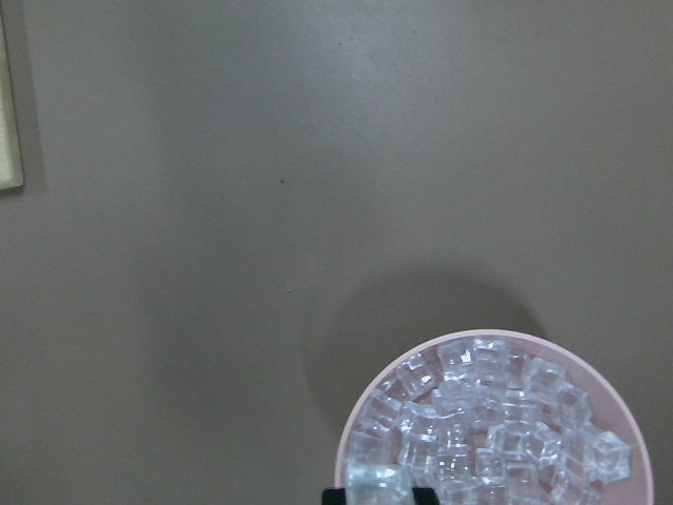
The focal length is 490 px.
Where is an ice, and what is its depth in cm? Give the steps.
Location: (372, 484)
Edges: (346, 483), (411, 483)
Size in the image = 411 - 346 = 65 px
Real size ≈ 1.9 cm
Distance from the camera = focal length × real size / size in the image = 490 × 1.9 / 65 = 14.3 cm
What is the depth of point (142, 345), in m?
0.422
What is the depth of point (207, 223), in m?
0.424
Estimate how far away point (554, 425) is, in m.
0.347
